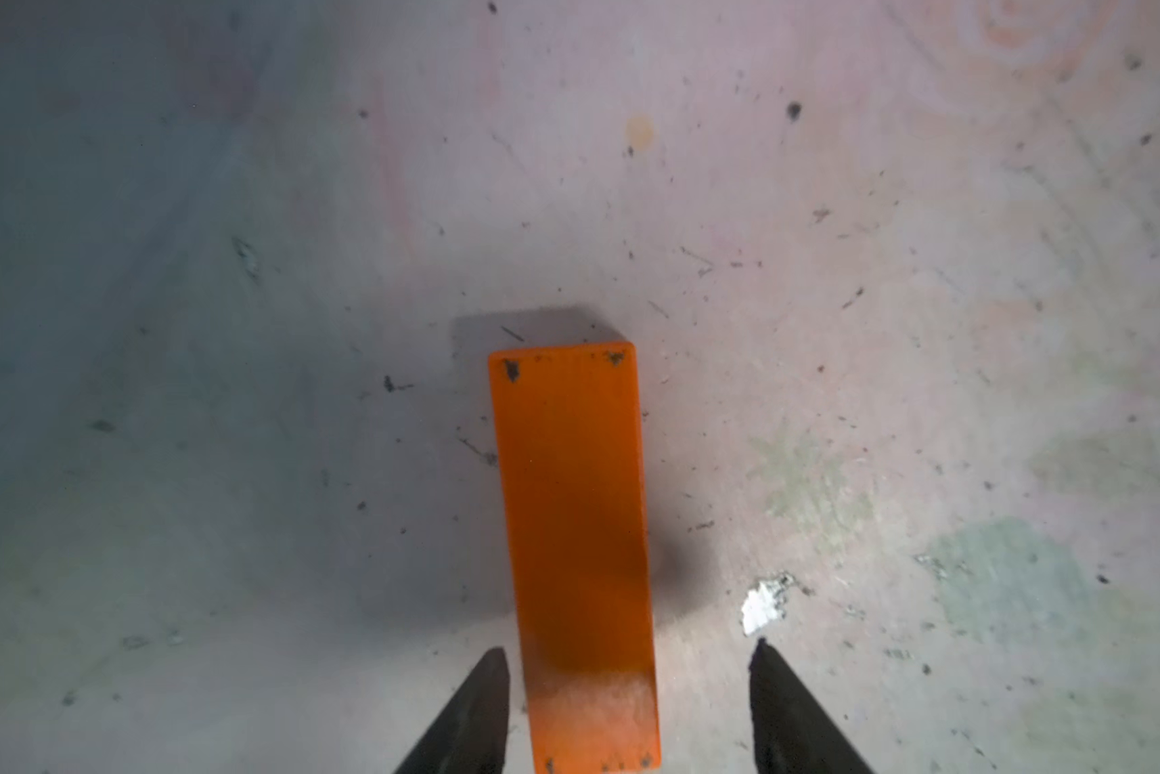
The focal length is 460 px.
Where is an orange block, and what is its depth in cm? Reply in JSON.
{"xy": [568, 425], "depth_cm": 8.6}
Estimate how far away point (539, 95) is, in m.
0.090
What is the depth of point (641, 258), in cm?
9.6
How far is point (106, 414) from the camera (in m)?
0.095
